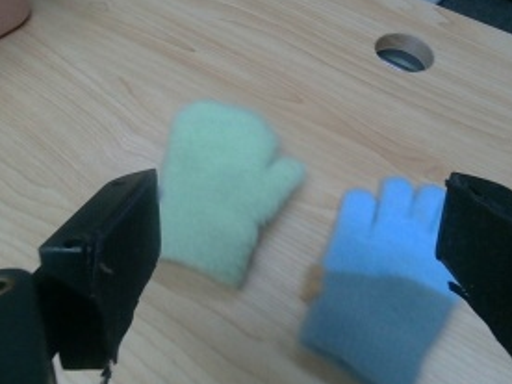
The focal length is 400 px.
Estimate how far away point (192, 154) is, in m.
0.240
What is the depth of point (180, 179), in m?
0.232
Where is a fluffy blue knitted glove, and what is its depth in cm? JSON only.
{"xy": [384, 269], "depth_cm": 21.6}
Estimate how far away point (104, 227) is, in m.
0.071
